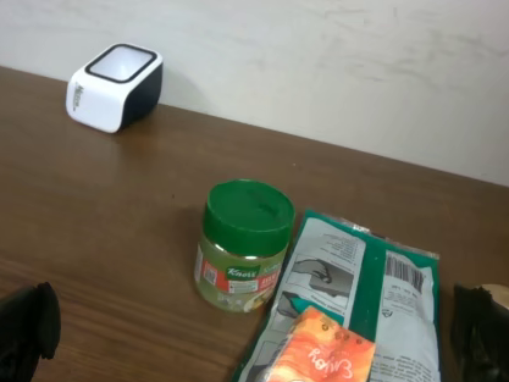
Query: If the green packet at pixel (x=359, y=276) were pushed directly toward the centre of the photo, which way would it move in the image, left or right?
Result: left
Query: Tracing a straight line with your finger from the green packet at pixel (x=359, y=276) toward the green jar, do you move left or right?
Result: left
